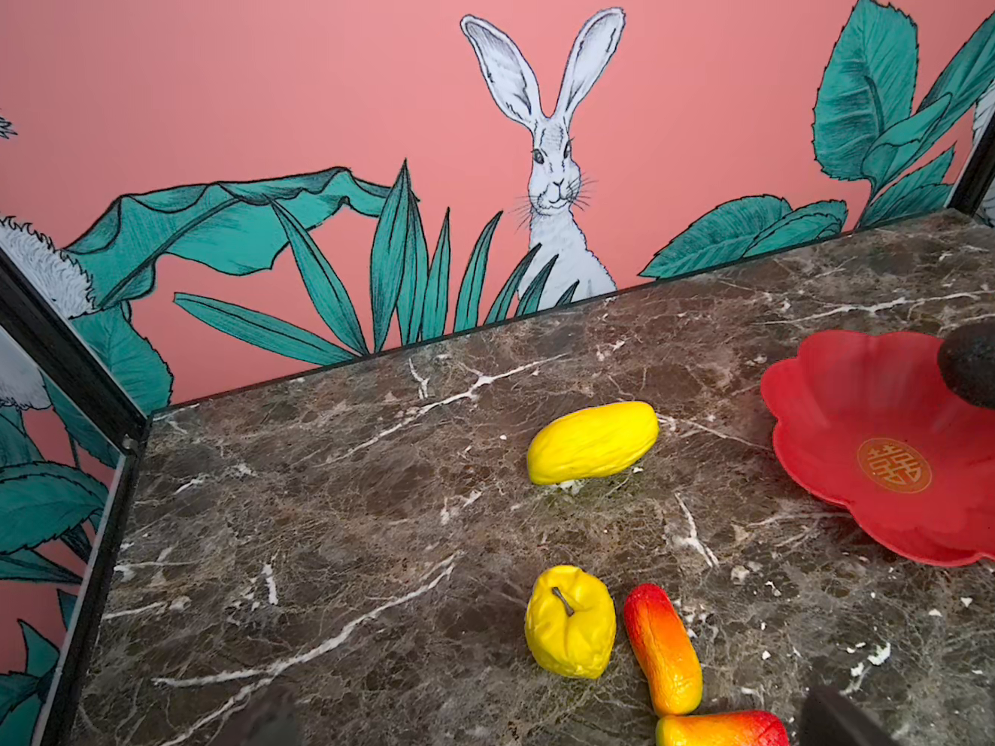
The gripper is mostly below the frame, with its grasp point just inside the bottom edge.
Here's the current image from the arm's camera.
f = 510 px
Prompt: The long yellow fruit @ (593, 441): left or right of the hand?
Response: right

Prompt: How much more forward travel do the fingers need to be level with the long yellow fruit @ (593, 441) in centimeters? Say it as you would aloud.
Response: thirty-three centimetres

